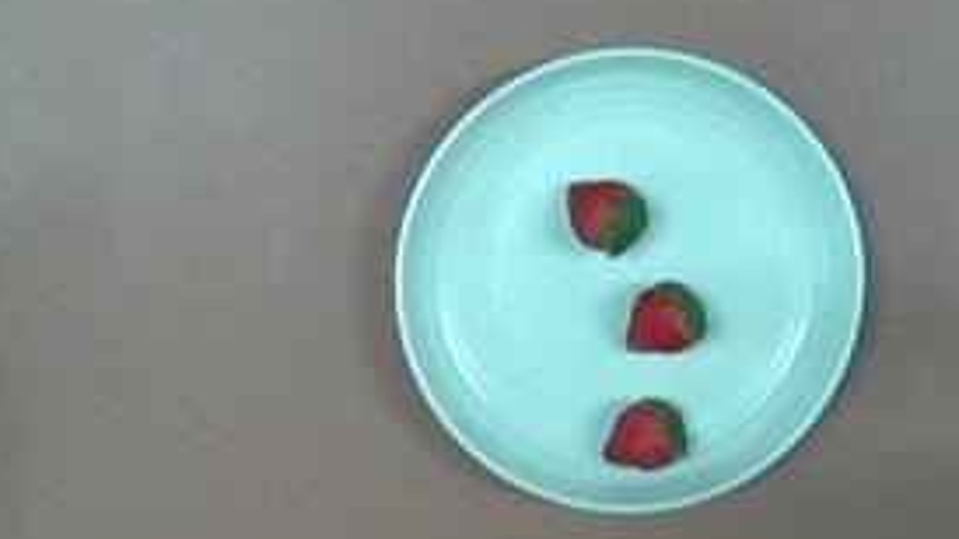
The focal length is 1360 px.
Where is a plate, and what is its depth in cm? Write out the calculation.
Position in the image: (512, 313)
Edge pixels: (397, 281), (862, 281)
Size in pixels = 862 - 397 = 465 px
Actual size ~ 19.9 cm
Distance = focal length * actual size / size in pixels = 1360 * 19.9 / 465 = 58.2 cm
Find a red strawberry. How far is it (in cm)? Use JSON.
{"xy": [666, 320], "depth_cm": 58.6}
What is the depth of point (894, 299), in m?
0.600
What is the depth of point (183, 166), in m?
0.610
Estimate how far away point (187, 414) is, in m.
0.623
